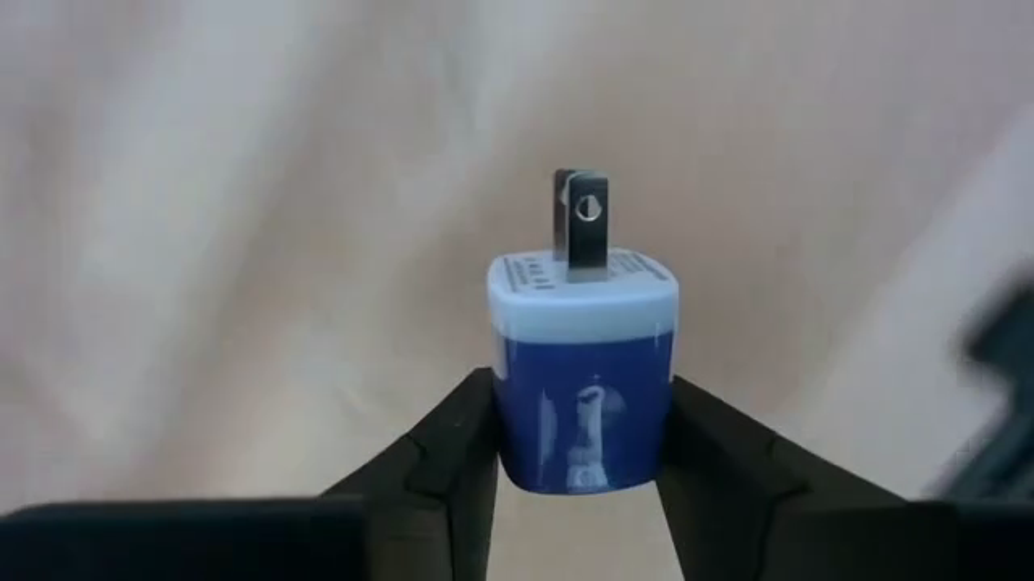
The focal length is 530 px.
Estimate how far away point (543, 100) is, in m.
0.11
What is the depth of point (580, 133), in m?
0.11
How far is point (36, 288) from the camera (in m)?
0.12
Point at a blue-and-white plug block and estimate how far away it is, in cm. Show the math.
Position in the image: (584, 380)
Opposite edges: (584, 171), (584, 493)
Size in the image = 493 - 171 = 322 px
Actual size ~ 5.1 cm
Depth = focal length * actual size / size in the image = 530 * 5.1 / 322 = 8.4 cm
